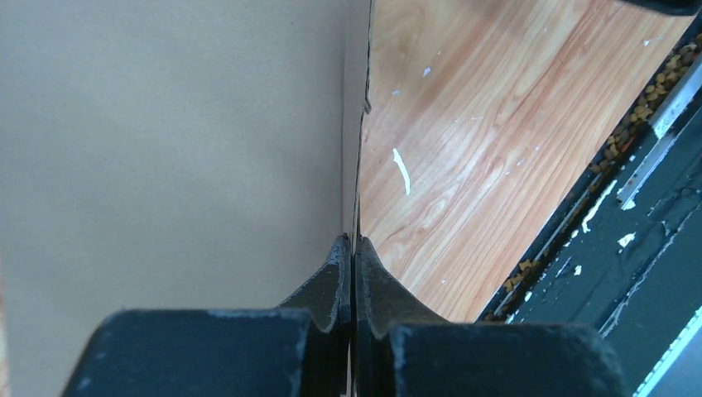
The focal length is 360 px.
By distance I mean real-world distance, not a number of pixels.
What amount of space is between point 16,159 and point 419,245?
260mm

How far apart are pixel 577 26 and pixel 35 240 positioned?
1.276ft

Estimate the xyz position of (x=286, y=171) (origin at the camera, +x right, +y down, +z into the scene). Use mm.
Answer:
(-47, -20, 234)

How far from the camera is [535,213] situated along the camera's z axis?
26.2cm

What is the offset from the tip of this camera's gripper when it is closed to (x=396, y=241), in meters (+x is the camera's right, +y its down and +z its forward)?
(0.029, 0.011, 0.107)

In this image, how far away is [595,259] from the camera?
26.8 centimetres

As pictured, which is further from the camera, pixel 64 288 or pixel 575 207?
pixel 575 207

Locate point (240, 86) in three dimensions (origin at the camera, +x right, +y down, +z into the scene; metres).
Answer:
(-0.074, -0.073, 0.225)

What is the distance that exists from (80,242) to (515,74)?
0.311 m

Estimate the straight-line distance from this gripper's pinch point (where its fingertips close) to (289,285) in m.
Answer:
0.109

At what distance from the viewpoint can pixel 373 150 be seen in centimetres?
25.1

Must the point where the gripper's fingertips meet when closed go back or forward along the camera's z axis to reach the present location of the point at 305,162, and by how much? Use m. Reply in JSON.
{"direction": "forward", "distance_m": 0.086}

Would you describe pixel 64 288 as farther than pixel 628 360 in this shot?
No

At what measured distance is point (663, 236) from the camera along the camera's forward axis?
0.269m

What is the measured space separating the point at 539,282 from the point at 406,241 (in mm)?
107

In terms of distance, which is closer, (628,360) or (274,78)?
(274,78)

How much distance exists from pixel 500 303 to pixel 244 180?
20.6 cm

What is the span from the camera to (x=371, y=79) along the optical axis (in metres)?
0.247

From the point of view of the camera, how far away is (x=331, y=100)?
9.20 inches

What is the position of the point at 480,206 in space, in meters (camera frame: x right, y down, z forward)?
(0.089, 0.003, 0.259)

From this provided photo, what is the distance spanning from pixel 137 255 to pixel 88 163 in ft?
0.212

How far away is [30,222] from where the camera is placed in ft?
0.713

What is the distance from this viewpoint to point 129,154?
221 mm

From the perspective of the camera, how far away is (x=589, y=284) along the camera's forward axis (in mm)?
269

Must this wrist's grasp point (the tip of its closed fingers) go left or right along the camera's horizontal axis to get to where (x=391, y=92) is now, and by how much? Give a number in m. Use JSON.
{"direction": "right", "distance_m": 0.025}
